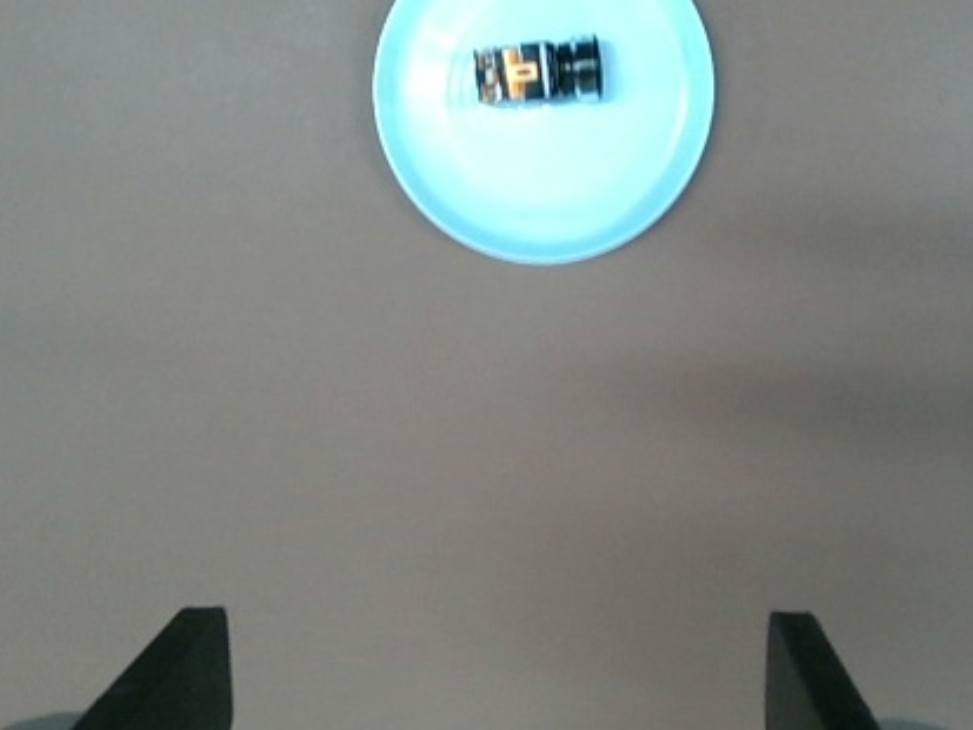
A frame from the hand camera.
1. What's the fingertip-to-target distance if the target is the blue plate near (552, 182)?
14.8 in.
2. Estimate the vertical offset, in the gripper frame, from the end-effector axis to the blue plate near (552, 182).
Up by 4.2 in.
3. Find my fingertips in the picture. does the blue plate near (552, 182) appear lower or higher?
Higher.
